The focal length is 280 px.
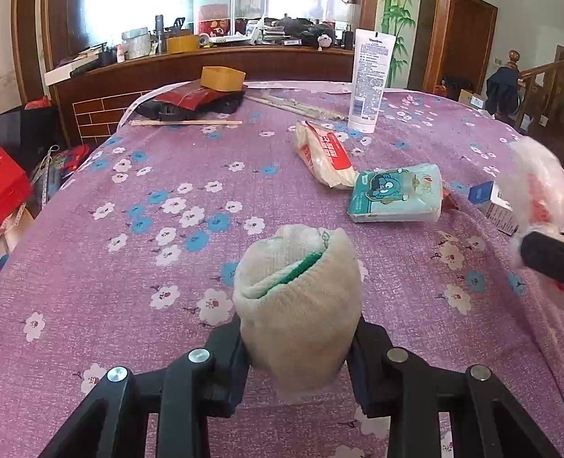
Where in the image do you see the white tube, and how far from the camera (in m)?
(369, 81), 0.353 m

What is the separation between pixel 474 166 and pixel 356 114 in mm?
190

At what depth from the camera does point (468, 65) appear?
3.22 m

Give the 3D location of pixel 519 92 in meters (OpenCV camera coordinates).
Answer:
(2.550, -1.507, 1.950)

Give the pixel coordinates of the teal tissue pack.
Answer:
(395, 198)

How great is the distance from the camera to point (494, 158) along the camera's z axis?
38.2 centimetres

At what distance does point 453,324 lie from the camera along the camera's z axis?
15.6cm

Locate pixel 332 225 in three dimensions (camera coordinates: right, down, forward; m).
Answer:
(0.042, -0.003, 0.232)

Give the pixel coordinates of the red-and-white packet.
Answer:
(326, 154)

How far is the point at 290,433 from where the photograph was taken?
112 millimetres

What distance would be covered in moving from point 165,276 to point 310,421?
13.5 centimetres

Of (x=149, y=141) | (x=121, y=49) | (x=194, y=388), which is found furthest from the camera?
(x=121, y=49)

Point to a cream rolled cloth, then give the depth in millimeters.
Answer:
(297, 305), 81 millimeters

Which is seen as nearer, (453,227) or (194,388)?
(194,388)

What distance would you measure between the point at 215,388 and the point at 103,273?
0.17 meters

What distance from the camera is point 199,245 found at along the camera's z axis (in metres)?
0.21

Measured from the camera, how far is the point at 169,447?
4.4cm

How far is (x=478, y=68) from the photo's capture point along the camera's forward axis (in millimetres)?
3214

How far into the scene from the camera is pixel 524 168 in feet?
0.34

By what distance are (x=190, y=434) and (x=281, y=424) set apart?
0.286 ft

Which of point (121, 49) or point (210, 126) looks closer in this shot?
point (210, 126)

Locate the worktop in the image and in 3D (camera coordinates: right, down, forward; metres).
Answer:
[119, 273], at (-0.124, 0.033, 0.186)
